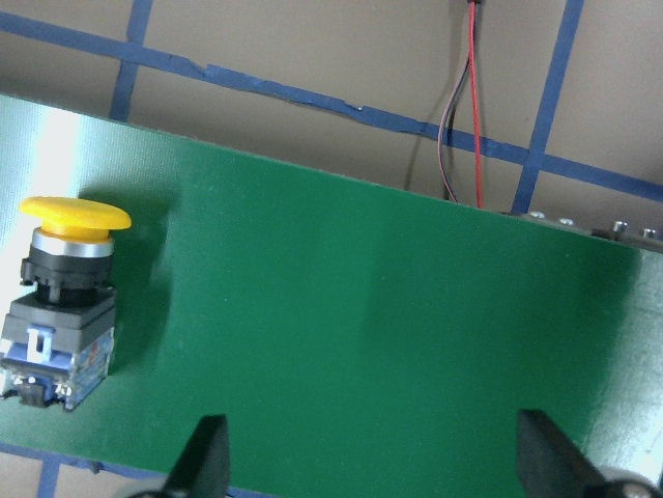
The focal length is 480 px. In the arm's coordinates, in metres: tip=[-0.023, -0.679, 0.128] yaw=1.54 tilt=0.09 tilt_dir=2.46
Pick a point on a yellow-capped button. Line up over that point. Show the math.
Yellow-capped button: pixel (75, 220)
Spot straight below the gripper: (353, 373)
Error right in the image ≈ -0.103 m
Error up in the image ≈ 0.070 m
Image right, in the arm's axes = (cos(yaw), sin(yaw)) = (cos(1.54), sin(1.54)) = (0.031, 1.000)
Image up, in the arm's axes = (-sin(yaw), cos(yaw)) = (-1.000, 0.031)
Move = error right × image right + error up × image up = -0.103 × (0.031, 1.000) + 0.070 × (-1.000, 0.031) = (-0.073, -0.101) m
New position = tip + move = (-0.023, -0.679) + (-0.073, -0.101) = (-0.096, -0.780) m
Distance to move = √((-0.073)² + (-0.101)²) = 0.125 m
Lined up before the move (within 0.02 m)? 0.125 ≥ 0.02, so no
